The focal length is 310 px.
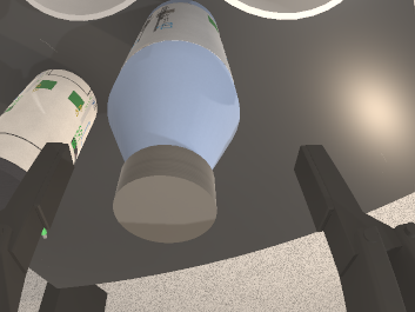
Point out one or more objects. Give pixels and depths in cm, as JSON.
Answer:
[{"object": "can", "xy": [25, 134], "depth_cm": 15.8}, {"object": "bottle", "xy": [172, 115], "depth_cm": 9.7}]

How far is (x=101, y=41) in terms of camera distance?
217 millimetres

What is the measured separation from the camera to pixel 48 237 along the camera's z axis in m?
0.377

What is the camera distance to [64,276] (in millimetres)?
448

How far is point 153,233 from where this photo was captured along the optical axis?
0.093 m

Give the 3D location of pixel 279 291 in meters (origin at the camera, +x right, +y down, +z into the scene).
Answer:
(0.505, 0.934, 1.958)

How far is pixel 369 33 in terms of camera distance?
220 millimetres

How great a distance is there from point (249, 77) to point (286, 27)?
0.050 metres

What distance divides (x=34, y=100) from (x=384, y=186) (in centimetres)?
37.7

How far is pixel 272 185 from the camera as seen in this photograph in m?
0.323

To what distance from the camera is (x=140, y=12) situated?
0.672ft

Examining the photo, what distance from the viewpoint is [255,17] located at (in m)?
0.211

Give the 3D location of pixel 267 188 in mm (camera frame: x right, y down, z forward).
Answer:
(64, 36, 326)
